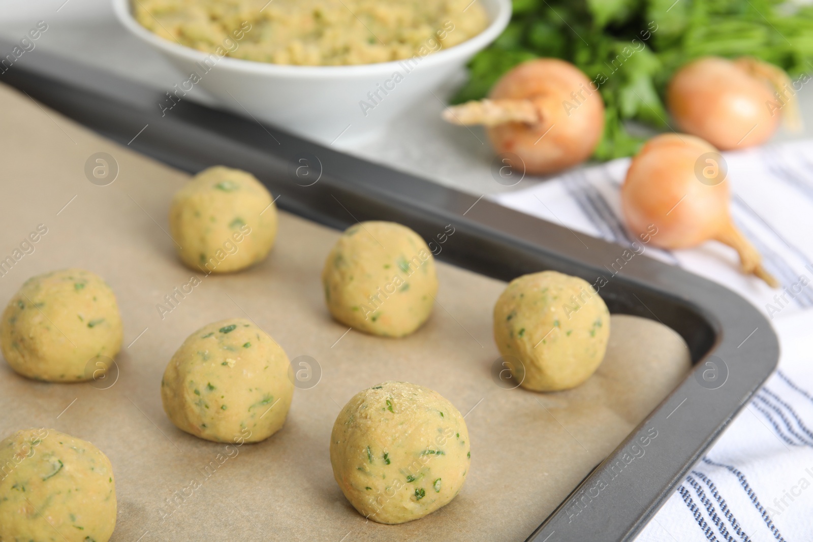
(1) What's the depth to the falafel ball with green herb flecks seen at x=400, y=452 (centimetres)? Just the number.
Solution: 32.9
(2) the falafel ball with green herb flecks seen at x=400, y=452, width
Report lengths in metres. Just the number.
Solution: 0.041
